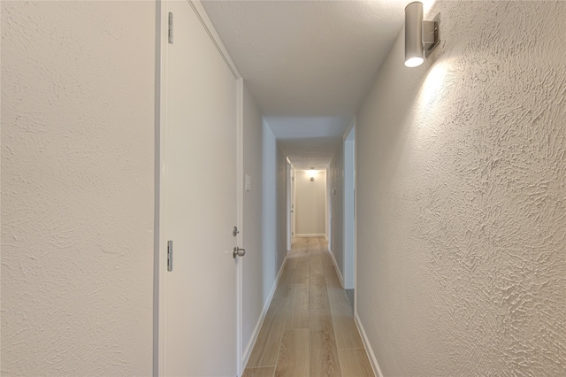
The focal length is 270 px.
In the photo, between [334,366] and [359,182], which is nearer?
[334,366]

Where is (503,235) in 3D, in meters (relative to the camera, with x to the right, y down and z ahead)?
(0.55, 0.12, 0.66)

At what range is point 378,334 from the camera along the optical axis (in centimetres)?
187

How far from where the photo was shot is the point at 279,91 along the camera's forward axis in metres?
2.15

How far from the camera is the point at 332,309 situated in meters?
3.00

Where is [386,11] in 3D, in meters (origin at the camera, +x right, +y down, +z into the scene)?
(0.47, -0.81, 1.21)

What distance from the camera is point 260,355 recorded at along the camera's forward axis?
2133 mm

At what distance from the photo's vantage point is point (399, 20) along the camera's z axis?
4.22 feet

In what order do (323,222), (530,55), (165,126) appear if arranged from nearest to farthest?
(530,55)
(165,126)
(323,222)

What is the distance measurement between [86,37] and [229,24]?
0.87 metres

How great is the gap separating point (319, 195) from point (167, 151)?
7757mm

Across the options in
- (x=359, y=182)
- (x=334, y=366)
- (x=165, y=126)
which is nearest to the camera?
(x=165, y=126)

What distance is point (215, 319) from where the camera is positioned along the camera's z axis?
1.39 metres

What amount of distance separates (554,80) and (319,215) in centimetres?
809

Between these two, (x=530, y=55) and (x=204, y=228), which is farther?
(x=204, y=228)

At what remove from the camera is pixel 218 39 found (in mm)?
1406

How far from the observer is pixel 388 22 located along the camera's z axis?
4.24 ft

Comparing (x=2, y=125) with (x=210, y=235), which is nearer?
(x=2, y=125)

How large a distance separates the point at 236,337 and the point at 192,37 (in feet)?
5.76

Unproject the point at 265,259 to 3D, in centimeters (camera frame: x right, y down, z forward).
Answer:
(-19, 80, 298)

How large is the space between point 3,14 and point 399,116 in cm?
145

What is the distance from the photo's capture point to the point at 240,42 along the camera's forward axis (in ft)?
4.78

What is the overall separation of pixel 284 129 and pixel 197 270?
2456 millimetres
